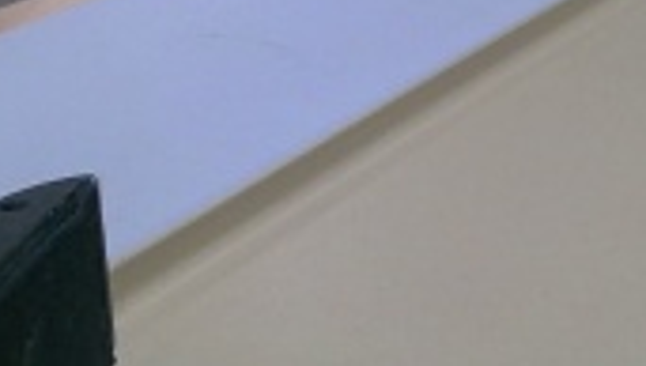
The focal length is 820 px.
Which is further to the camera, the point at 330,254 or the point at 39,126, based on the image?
the point at 39,126

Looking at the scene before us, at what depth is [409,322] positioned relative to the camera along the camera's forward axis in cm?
21.4

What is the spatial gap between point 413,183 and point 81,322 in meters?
0.183

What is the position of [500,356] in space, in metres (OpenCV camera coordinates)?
(0.044, 0.043, 0.200)

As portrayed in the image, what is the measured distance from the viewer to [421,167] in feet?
0.892

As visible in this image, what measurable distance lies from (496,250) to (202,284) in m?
0.085

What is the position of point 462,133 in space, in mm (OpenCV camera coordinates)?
(50, -17, 287)

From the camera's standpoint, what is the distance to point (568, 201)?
24.7 centimetres

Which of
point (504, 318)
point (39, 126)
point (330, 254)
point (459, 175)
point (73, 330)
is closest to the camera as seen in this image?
point (73, 330)

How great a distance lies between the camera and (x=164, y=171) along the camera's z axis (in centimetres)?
29.3

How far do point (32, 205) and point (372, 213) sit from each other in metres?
0.171

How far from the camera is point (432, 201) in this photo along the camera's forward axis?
25.6 cm

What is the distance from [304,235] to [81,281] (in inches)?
6.29

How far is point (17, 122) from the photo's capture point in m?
0.337

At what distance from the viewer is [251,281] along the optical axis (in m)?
0.236

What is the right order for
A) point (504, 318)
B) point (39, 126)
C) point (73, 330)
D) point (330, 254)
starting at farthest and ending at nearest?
point (39, 126) > point (330, 254) > point (504, 318) > point (73, 330)

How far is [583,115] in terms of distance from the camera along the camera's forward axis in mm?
288

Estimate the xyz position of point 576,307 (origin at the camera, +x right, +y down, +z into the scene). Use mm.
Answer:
(66, 32, 211)

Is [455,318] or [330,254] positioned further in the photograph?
[330,254]

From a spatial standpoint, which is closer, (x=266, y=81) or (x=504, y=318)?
(x=504, y=318)

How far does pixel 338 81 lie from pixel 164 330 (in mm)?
145

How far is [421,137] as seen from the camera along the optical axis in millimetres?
288

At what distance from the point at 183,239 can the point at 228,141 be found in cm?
6.8
